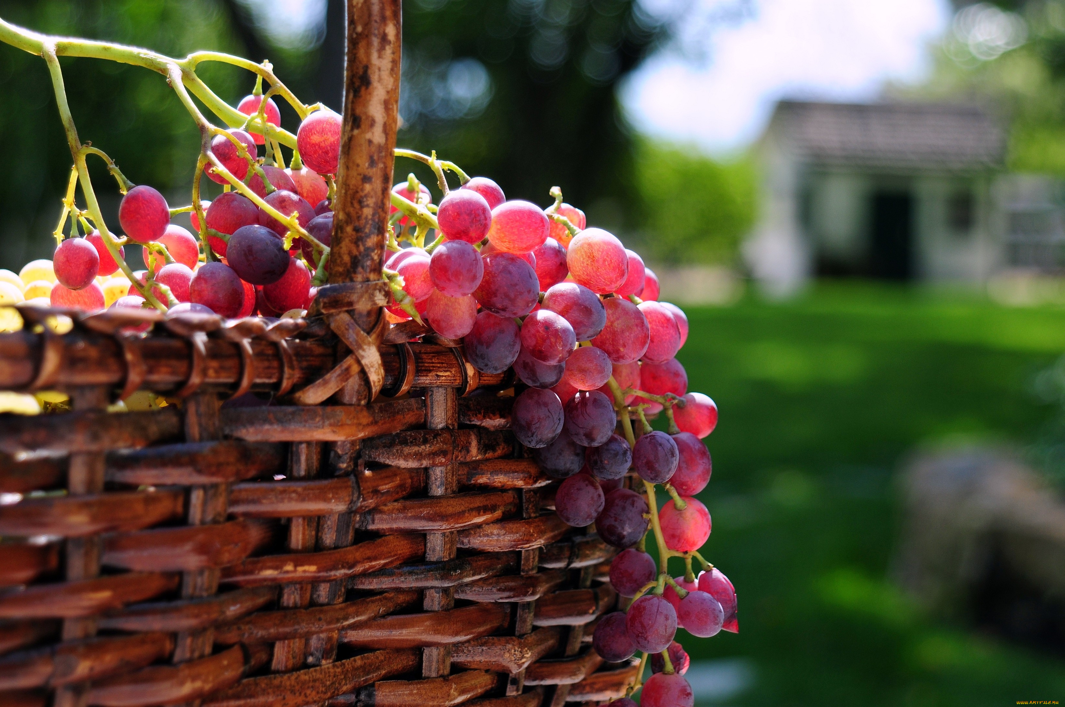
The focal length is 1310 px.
From the camera's point of view, is the red grape at (507,286) more than 800 mm away?
[a] No
[b] Yes
-> a
How far away from the viewer does the pink grape at (577,308) sit?
[a] 405 mm
[b] 127 mm
[c] 724 mm
[d] 227 mm
-> a
Farther one, pixel (667,383) or pixel (444,529)?
[a] pixel (667,383)
[b] pixel (444,529)
-> a
what is distance of the single grape berry at (320,140) to the camera
[a] 427 mm
[b] 278 mm
-> a
Checking: how far is pixel (511,508) from my camera right now?
[a] 410 mm
[b] 669 mm
[c] 1089 mm
[d] 252 mm
-> a
Is pixel (445,517) nearer than 550 mm to the camera or not?
[a] Yes
[b] No
-> a
